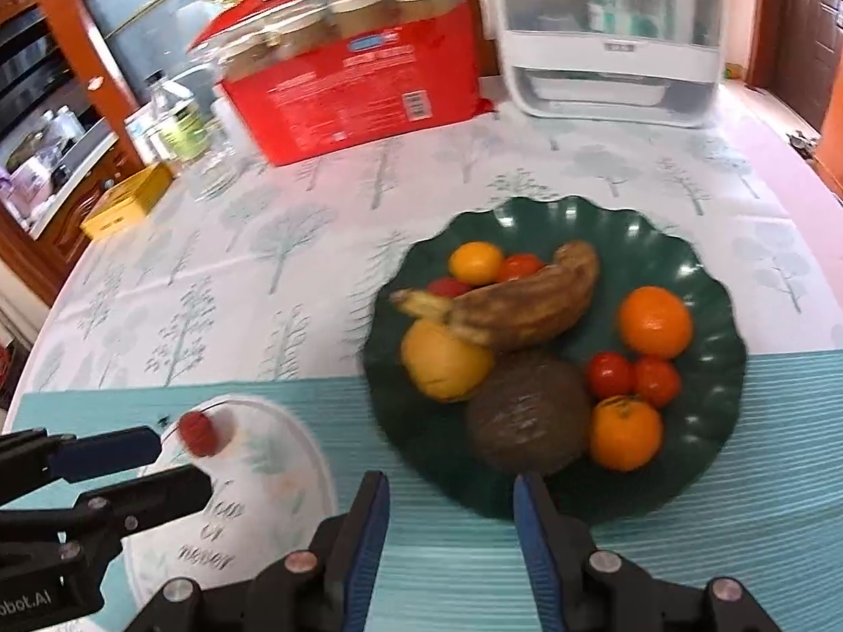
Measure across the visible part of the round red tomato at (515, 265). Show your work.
Physical size ≈ 2.8 cm
Opposite edges: (498, 270), (540, 260)
Apparent size = sqrt((540 - 498)^2 + (270 - 260)^2) = 43 px
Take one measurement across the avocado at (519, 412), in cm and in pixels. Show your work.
Physical size ≈ 6.0 cm
Opposite edges: (466, 412), (590, 412)
Apparent size = 590 - 466 = 124 px
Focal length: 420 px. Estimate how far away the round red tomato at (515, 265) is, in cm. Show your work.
Distance = focal length * physical size / apparent size = 420 * 2.8 / 43 = 27.3 cm
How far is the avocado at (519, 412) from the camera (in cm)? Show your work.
Distance = focal length * physical size / apparent size = 420 * 6.0 / 124 = 20.3 cm
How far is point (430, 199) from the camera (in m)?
0.36
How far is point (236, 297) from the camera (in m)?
0.35
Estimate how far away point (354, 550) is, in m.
0.08
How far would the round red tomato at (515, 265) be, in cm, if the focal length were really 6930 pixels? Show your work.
Distance = focal length * physical size / apparent size = 6930 * 2.8 / 43 = 451.3 cm
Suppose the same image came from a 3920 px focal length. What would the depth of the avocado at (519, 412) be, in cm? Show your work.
Distance = focal length * physical size / apparent size = 3920 * 6.0 / 124 = 189.7 cm
